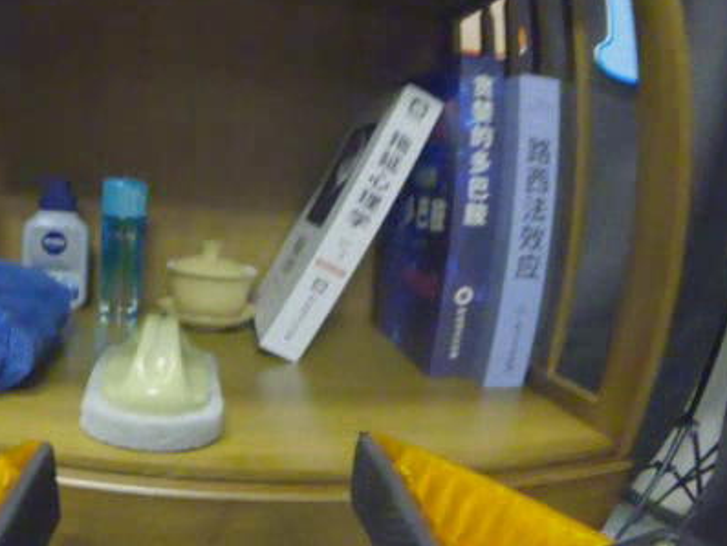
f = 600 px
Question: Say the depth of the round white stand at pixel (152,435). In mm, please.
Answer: 269

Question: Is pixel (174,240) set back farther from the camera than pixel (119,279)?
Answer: Yes.

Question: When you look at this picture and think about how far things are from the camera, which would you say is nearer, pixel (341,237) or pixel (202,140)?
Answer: pixel (341,237)

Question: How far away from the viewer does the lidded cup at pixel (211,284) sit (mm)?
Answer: 481

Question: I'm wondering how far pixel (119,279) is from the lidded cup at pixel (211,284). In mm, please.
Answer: 85

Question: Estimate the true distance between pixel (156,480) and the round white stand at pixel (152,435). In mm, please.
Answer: 27

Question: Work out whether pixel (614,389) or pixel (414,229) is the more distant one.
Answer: pixel (414,229)

